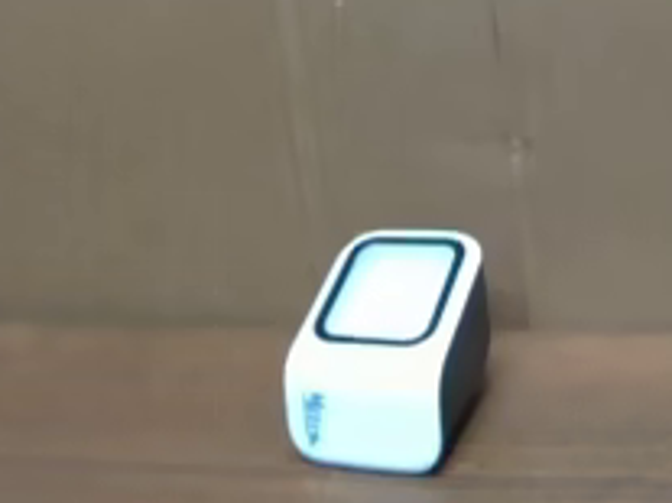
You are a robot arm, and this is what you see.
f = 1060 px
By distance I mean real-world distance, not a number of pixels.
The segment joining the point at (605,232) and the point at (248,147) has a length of 24.6 cm.
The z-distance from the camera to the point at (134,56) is 73.1 cm.
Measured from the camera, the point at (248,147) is 72.2 cm away.
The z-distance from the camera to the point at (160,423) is 66.0 cm.
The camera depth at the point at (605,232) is 64.3 cm.
